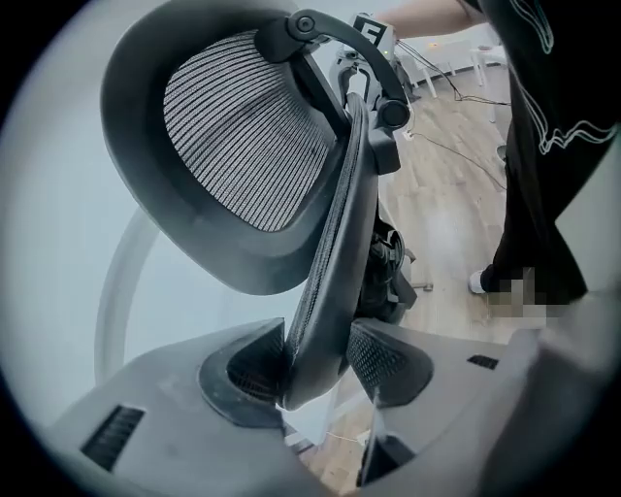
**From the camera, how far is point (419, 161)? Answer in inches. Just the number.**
45.6

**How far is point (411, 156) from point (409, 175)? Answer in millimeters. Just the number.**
290

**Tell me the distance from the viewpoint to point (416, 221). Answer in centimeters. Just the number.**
100.6

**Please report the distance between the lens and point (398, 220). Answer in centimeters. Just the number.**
112.2

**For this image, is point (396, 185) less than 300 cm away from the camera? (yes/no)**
yes

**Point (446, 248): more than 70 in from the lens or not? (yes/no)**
no

